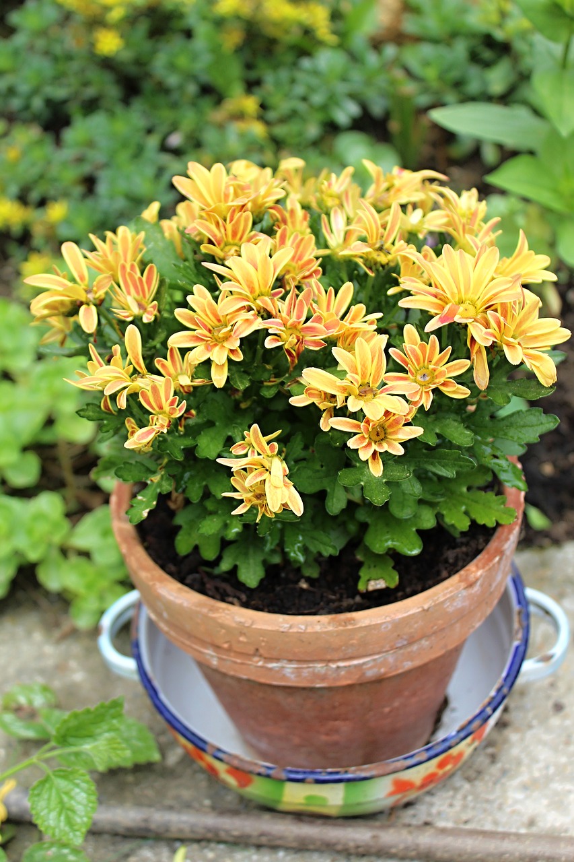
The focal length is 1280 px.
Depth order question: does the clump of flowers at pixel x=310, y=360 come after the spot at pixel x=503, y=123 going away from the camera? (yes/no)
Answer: no
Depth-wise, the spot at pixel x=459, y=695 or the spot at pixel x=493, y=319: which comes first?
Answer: spot at pixel x=493, y=319
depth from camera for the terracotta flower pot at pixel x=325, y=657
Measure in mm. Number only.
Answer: 608
